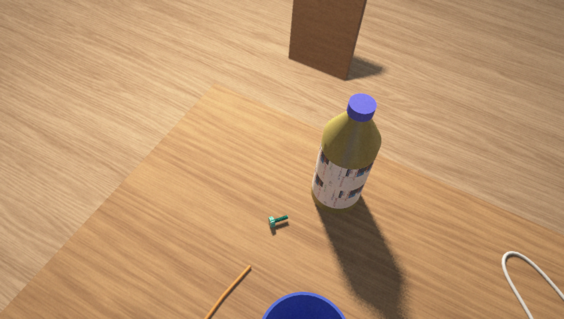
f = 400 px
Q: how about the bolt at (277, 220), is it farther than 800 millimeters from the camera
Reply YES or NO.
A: NO
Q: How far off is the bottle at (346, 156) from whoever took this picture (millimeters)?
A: 453 millimeters
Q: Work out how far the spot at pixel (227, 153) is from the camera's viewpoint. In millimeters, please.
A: 609 millimeters
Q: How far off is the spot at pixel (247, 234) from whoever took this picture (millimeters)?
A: 534 millimeters
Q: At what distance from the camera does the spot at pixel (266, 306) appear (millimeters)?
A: 480 millimeters
